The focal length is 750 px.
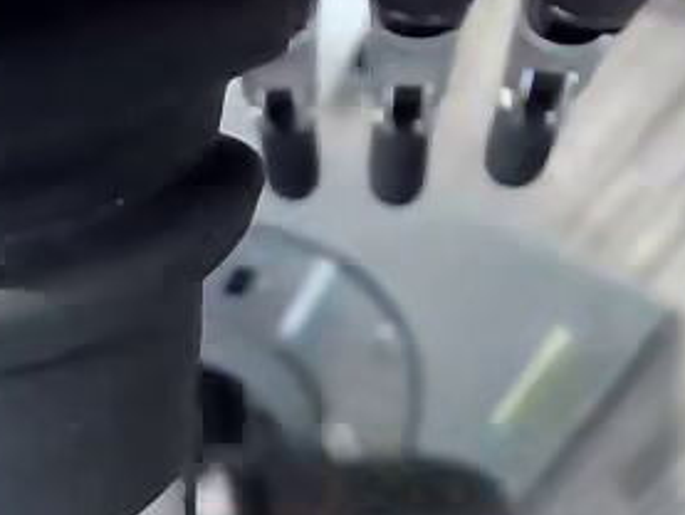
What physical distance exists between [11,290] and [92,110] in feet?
0.050

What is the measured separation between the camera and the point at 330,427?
55.0cm

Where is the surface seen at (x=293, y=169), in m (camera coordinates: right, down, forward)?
(-0.012, -0.021, 0.177)

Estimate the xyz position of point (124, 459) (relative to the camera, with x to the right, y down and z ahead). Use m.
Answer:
(-0.021, 0.020, 0.075)

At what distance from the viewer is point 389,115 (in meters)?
0.163

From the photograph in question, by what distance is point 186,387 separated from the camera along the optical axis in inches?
3.08

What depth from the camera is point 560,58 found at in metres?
0.137

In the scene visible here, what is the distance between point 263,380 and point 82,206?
447mm

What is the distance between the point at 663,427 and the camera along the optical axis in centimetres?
66.9

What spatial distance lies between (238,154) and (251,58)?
0.50 inches

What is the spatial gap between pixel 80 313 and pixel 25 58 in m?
0.021

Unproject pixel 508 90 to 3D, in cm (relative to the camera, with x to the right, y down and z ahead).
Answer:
(3.6, -3.7, 16.2)

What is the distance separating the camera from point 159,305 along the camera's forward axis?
0.212 ft

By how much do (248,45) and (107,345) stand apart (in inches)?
1.08

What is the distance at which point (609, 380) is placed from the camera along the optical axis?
2.343ft

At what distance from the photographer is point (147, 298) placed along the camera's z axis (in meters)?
0.062

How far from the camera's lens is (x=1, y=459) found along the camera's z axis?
0.068 metres

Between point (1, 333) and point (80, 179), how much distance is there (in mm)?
14
